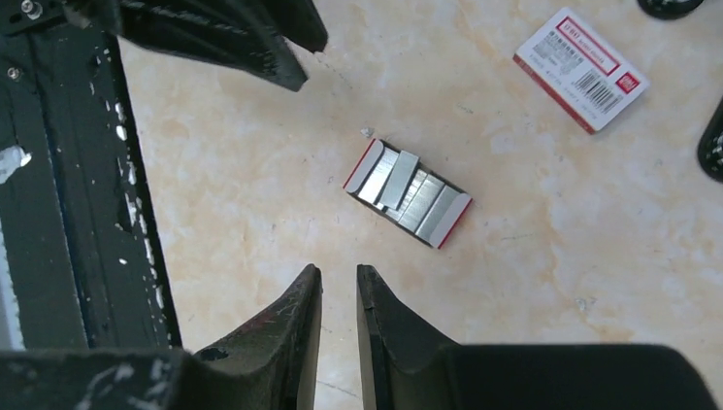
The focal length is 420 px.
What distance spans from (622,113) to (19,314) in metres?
0.44

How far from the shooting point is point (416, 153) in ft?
0.90

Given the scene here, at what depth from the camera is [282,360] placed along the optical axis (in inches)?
2.61

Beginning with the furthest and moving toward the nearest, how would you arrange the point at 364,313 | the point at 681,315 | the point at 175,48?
the point at 681,315 > the point at 175,48 > the point at 364,313

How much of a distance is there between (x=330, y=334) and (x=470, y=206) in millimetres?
123

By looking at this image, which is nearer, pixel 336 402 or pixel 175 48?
pixel 175 48

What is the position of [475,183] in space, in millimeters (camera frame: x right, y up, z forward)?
(72, 14, 268)

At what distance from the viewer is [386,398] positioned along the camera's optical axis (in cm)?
5.1

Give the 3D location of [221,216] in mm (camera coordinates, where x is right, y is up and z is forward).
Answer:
(-98, -8, 292)

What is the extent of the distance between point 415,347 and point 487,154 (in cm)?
21.2

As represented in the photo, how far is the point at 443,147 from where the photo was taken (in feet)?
0.89

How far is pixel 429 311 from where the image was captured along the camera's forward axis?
0.27 m

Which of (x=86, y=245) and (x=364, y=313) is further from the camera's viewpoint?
(x=86, y=245)

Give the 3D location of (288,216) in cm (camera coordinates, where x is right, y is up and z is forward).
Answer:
(-5.0, -0.8, 28.5)

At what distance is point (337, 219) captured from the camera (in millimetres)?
280

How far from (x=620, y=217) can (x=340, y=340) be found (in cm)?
19.0

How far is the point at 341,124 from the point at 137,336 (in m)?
0.21

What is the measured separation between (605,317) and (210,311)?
25.5 cm

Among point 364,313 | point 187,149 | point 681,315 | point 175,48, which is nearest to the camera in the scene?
point 364,313

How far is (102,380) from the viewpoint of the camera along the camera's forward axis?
0.03 metres

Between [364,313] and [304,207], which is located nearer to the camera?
[364,313]

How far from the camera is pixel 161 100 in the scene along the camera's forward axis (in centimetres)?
30.5

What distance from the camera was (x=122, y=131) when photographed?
1.006ft
